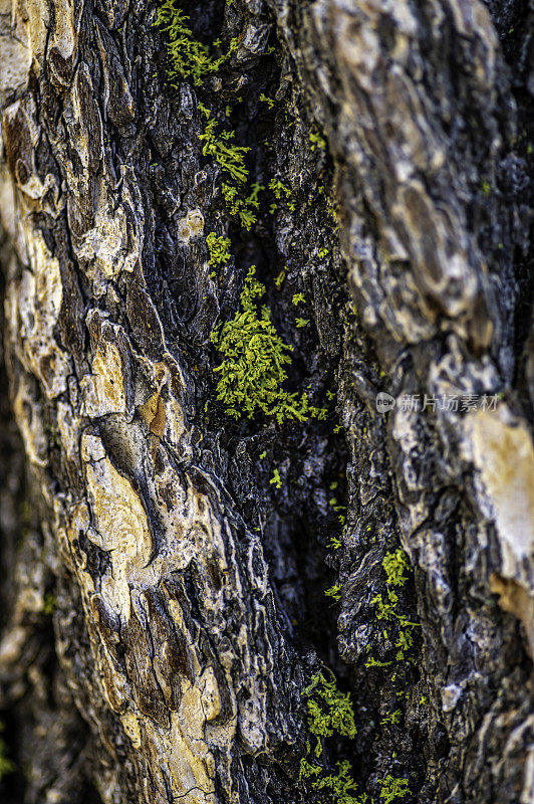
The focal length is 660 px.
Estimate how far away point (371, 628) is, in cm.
20.5
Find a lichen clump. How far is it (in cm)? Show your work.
Position in the image: (257, 364)
Opposite edges: (249, 269), (279, 422)
Size in the image = √((279 − 249)² + (422 − 269)²) = 156 px
Physical size ≈ 5.0 cm
Depth = focal length × physical size / size in the image = 660 × 5.0 / 156 = 21.2 cm
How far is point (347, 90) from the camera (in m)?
0.171
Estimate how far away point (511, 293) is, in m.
0.183
